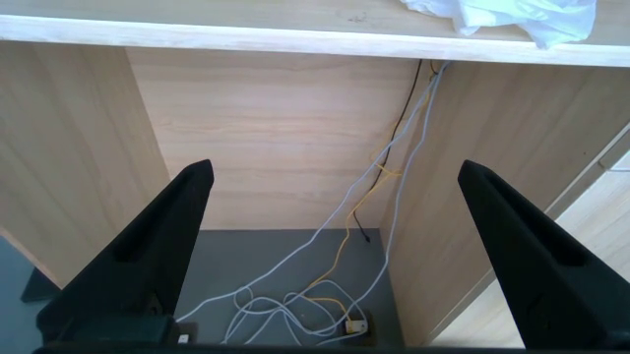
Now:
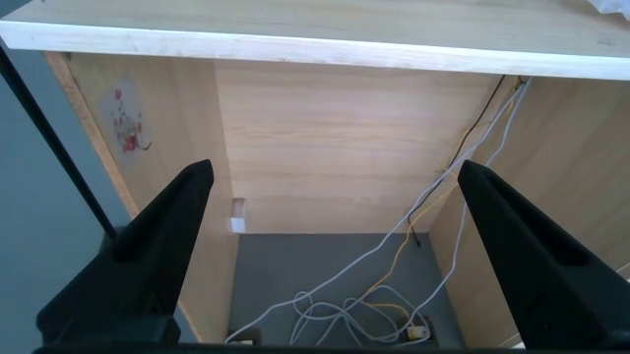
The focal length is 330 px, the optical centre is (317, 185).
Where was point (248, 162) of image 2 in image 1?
[182, 156]
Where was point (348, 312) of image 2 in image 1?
[287, 306]
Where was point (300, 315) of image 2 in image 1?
[239, 309]
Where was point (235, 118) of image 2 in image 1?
[160, 112]
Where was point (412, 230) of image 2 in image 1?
[359, 225]
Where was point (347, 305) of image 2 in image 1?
[288, 299]
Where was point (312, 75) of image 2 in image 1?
[227, 69]
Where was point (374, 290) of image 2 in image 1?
[316, 285]
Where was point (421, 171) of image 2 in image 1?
[359, 165]
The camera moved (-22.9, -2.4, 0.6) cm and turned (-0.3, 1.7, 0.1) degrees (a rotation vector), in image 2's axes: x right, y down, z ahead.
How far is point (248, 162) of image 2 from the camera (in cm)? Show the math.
Match in image 1: (182, 156)
Lens distortion: small
With the camera's turn undone = (182, 156) rotated by (0.3, -1.7, -0.1) degrees = (170, 154)
Parallax in x = 170 - 248 = -78 px
Pixels from centre = 170 - 317 = -147 px
Depth = (focal length · move right - pixels from centre · move ahead) / parallax = (330 · (-22.9) - (-147) · 0.6) / (-78) = (-7557 - (-88.2)) / (-78) = -7468.8 / (-78) = 95.8 cm
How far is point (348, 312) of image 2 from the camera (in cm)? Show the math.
Match in image 1: (287, 306)
Lens distortion: small
With the camera's turn undone = (287, 306) rotated by (0.3, -1.7, -0.1) degrees = (277, 304)
Parallax in x = 277 - 348 = -71 px
Pixels from centre = 277 - 317 = -40 px
Depth = (focal length · move right - pixels from centre · move ahead) / parallax = (330 · (-22.9) - (-40) · 0.6) / (-71) = (-7557 - (-24)) / (-71) = -7533 / (-71) = 106.1 cm
